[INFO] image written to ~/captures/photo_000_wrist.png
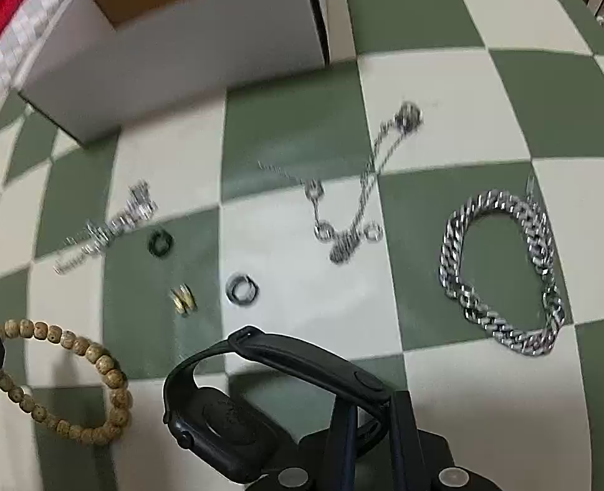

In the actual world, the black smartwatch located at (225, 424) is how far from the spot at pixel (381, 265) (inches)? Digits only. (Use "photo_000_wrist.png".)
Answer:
3.6
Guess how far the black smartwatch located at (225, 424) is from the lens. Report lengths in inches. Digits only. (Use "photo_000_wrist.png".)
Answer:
4.8
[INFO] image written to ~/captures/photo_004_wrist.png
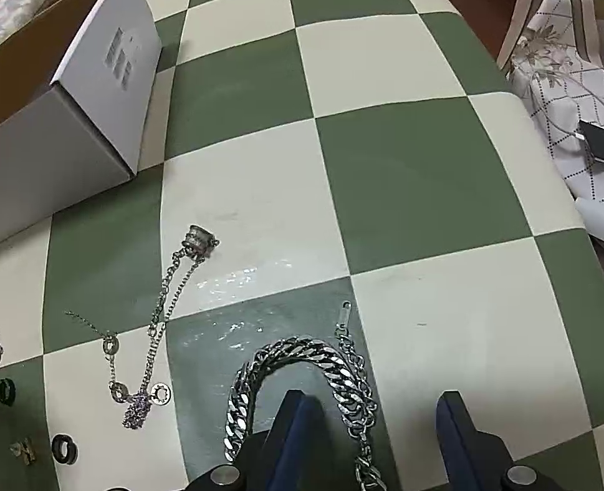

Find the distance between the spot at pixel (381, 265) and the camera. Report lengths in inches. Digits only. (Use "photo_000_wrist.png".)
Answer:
6.4
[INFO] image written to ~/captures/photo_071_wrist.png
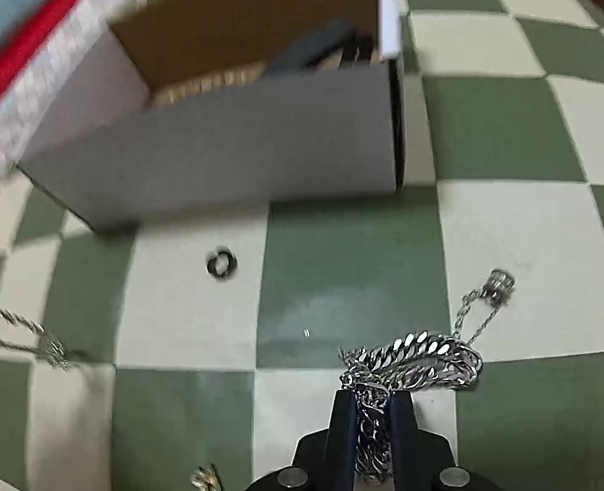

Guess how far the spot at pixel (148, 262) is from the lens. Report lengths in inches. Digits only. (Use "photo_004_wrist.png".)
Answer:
6.3
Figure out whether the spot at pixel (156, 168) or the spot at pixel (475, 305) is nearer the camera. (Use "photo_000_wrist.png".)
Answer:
spot at pixel (475, 305)
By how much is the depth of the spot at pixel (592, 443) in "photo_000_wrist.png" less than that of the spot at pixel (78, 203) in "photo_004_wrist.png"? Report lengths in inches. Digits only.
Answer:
2.9
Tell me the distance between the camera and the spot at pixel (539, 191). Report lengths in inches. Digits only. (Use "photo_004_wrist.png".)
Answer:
5.7
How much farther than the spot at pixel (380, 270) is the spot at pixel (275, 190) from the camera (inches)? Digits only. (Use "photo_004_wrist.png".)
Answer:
0.9
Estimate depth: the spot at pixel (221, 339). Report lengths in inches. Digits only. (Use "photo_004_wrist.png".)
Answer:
5.5
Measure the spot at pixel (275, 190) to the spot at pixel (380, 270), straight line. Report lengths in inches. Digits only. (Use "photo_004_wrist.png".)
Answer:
2.2
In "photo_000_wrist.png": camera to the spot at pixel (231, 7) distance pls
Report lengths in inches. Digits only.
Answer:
6.5
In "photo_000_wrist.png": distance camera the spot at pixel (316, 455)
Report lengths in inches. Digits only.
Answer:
3.3
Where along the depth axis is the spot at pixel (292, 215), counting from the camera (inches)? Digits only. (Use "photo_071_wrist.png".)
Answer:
6.8
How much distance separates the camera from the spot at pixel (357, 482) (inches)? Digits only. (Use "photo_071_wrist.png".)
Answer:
4.5
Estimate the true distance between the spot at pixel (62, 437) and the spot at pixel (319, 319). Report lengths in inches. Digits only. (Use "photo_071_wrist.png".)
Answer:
5.9
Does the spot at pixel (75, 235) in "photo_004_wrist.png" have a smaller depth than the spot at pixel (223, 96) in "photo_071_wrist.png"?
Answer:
No
